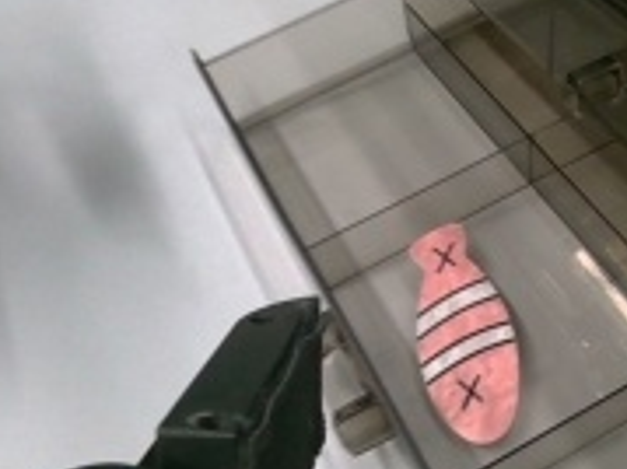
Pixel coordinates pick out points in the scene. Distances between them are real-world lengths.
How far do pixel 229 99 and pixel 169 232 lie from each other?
46 mm

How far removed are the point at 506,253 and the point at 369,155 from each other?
0.057 metres

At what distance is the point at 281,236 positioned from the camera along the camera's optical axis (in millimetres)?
221

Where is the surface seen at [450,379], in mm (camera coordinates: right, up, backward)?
(32, -33, -171)

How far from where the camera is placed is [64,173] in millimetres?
262

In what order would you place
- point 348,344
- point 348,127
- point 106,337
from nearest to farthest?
point 348,344 < point 106,337 < point 348,127

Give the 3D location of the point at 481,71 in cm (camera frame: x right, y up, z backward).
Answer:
(5.3, 5.1, -23.8)

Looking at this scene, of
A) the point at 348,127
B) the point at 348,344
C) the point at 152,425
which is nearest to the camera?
the point at 348,344

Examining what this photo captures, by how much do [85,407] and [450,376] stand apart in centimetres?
9.3

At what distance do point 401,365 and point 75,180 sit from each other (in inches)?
5.17

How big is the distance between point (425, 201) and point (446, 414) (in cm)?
6.8

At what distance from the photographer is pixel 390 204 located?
0.217 meters

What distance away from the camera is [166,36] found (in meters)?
0.301

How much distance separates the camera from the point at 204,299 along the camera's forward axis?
213 millimetres

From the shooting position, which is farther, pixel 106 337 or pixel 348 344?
pixel 106 337

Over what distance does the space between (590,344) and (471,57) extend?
109 millimetres

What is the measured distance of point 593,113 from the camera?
0.157m

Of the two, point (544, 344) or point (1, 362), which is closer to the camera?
point (544, 344)

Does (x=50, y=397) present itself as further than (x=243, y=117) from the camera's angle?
No

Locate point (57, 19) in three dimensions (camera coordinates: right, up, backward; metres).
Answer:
(-0.098, 0.084, -0.325)

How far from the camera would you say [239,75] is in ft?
0.789

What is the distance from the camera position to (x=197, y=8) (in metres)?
0.308

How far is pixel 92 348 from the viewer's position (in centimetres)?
21.2
